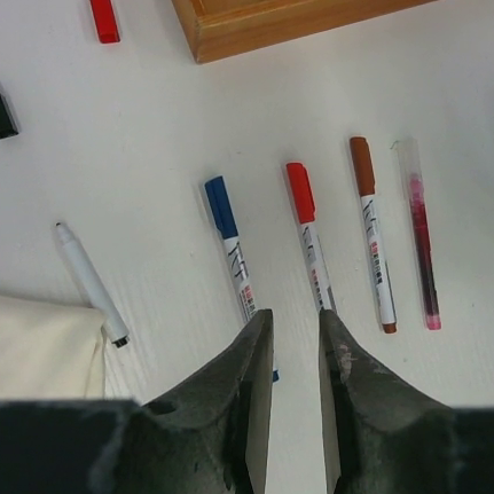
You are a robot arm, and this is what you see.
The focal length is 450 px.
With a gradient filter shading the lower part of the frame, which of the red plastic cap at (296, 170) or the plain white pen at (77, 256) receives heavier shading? The plain white pen
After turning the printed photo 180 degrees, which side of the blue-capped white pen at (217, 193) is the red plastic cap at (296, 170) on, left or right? Left
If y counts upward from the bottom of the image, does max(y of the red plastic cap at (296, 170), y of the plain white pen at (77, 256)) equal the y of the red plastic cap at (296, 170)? Yes
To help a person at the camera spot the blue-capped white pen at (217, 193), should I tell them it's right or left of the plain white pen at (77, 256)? Right
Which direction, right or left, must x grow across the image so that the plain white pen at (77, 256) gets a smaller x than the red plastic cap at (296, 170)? Right
